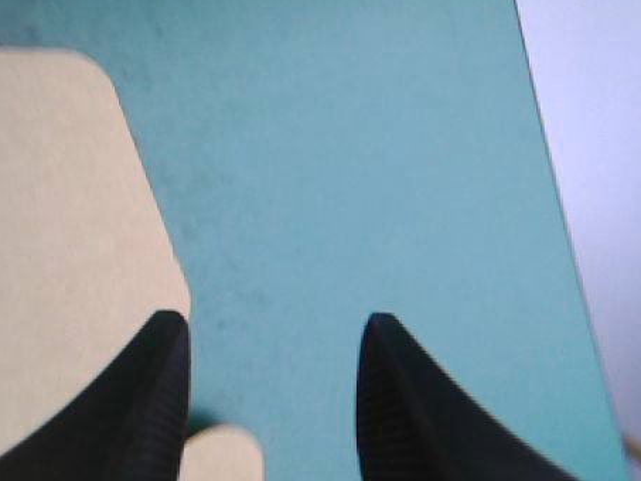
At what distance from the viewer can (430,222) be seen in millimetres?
369

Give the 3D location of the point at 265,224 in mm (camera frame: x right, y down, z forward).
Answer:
(-24, -7, 302)

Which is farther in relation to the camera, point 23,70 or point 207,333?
point 207,333

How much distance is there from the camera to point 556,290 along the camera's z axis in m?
0.444

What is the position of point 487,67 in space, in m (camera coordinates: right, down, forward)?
(0.091, -0.095, 0.386)

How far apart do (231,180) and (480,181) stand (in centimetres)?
16.1

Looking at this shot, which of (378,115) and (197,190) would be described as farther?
(378,115)

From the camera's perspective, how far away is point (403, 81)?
1.138 ft

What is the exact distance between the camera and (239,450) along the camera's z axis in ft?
0.998

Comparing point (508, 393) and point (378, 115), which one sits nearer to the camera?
point (378, 115)

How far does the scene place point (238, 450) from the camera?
30.4cm

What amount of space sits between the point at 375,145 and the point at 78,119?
148 millimetres

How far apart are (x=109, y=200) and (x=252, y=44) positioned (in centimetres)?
9.1

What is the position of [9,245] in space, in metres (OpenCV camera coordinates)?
(-0.106, 0.002, 0.233)

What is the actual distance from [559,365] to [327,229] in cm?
20.6

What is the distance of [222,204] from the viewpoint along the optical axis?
0.287 meters

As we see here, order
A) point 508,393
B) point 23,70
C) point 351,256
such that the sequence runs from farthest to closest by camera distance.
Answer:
point 508,393
point 351,256
point 23,70

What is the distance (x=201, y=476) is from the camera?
293 millimetres

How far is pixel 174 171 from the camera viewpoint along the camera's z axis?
27.2cm

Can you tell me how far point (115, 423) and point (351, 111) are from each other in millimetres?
260

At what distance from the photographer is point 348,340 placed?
0.339 metres

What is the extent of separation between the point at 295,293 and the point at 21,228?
125 mm

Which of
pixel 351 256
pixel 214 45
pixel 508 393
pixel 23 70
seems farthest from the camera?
pixel 508 393
